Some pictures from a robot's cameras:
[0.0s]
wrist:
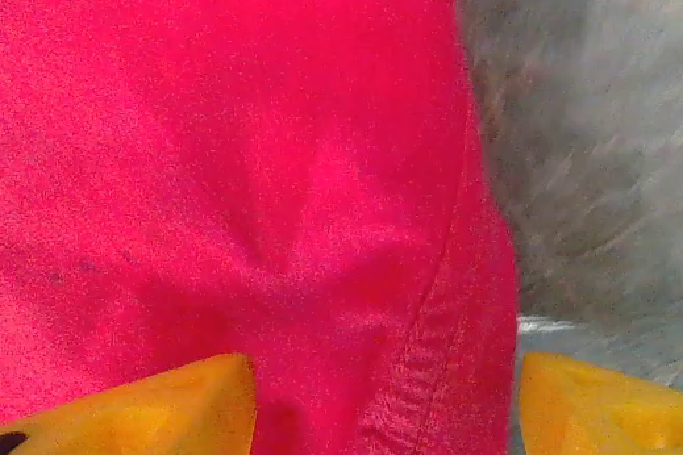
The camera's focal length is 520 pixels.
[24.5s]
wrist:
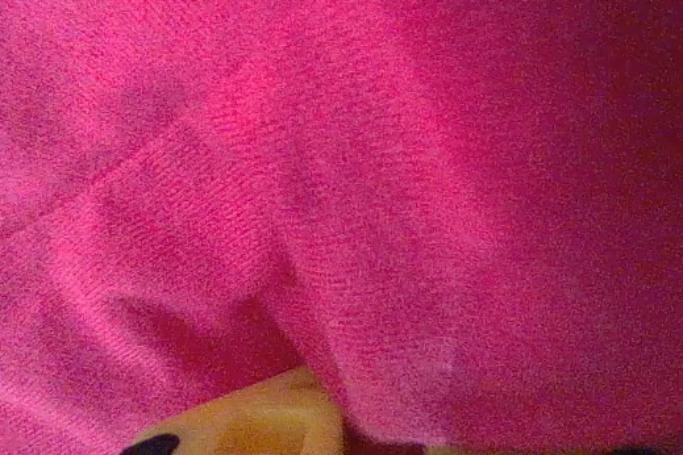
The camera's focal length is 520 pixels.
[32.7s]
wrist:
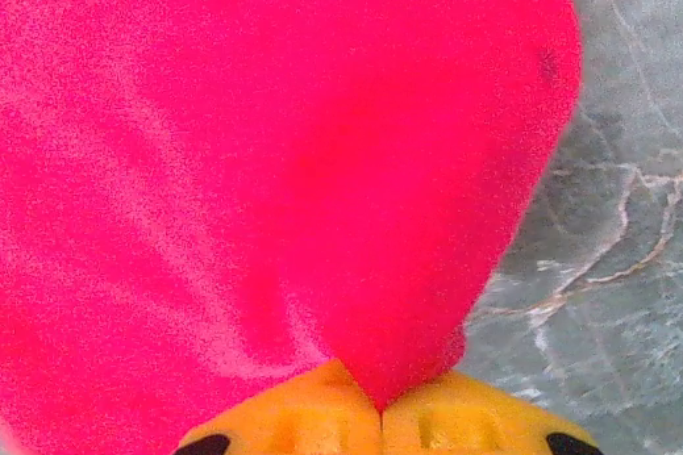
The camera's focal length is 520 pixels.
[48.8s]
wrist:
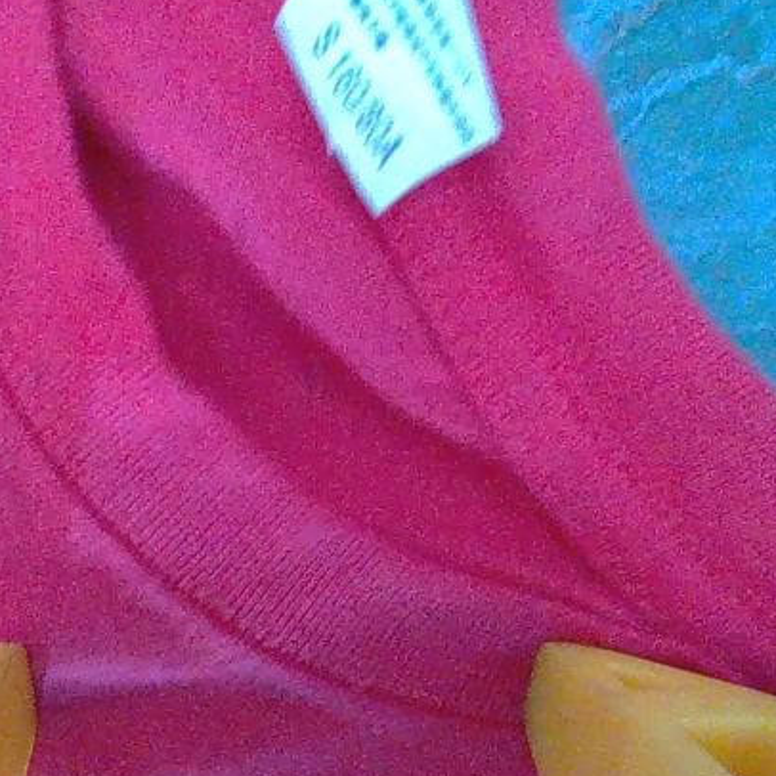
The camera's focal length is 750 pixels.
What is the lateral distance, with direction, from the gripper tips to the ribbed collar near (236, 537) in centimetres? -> Left: 0.5 centimeters
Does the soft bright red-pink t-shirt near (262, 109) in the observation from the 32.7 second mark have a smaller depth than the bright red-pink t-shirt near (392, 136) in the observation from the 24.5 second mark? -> Nope
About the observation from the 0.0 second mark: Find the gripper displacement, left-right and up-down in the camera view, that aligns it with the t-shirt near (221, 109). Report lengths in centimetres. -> Left: 3.3 centimeters, up: 4.1 centimeters
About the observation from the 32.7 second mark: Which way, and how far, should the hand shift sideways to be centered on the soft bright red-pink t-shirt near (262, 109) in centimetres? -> Left: 2.7 centimeters
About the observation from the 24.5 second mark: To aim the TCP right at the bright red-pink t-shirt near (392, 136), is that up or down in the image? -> Up
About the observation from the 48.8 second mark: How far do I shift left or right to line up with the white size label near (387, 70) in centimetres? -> Right: 1.0 centimeters
